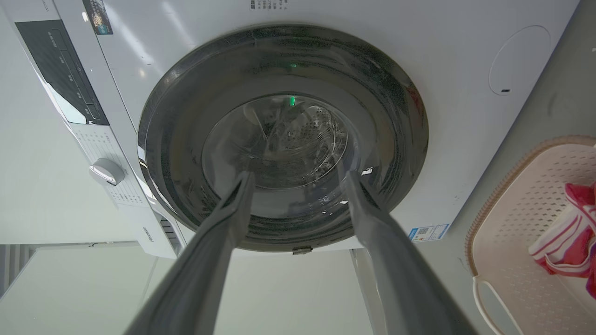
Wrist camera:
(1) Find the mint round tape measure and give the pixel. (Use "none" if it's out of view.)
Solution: none
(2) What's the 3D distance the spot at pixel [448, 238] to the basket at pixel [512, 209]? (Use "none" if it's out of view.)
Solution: 34 cm
